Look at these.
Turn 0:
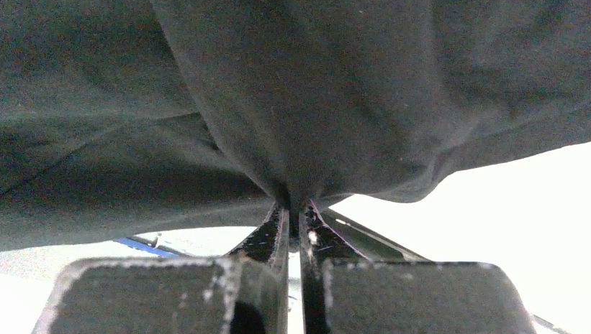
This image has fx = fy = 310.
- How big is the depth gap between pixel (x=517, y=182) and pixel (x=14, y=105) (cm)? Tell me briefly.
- Looks like 6.3 centimetres.
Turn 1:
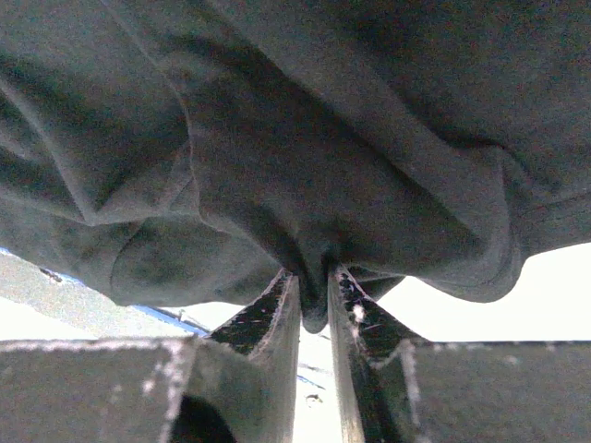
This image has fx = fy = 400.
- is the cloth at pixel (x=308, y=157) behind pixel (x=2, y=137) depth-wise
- No.
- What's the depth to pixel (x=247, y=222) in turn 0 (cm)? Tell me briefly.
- 18.2 centimetres.
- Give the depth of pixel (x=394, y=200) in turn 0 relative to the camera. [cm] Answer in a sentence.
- Pixel (x=394, y=200) in turn 0 sits about 18.3 centimetres away.
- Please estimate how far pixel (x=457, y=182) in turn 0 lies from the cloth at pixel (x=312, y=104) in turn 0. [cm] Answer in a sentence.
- I get 10.3 centimetres.
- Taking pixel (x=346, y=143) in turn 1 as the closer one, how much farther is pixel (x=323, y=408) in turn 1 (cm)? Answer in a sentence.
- The gap is 12.7 centimetres.
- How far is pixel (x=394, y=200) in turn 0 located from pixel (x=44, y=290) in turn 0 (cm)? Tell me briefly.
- Somewhere around 22.2 centimetres.
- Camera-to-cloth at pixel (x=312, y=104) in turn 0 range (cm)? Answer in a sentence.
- The cloth at pixel (x=312, y=104) in turn 0 sits about 14.3 centimetres away.
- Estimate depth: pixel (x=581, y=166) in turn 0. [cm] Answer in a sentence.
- That's 18.6 centimetres.
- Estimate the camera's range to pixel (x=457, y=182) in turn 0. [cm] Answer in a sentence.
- Pixel (x=457, y=182) in turn 0 sits about 18.2 centimetres away.
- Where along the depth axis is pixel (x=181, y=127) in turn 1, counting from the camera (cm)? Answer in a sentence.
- It's about 16.8 centimetres away.
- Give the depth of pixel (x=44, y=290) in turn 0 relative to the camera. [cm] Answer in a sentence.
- Pixel (x=44, y=290) in turn 0 sits about 18.9 centimetres away.
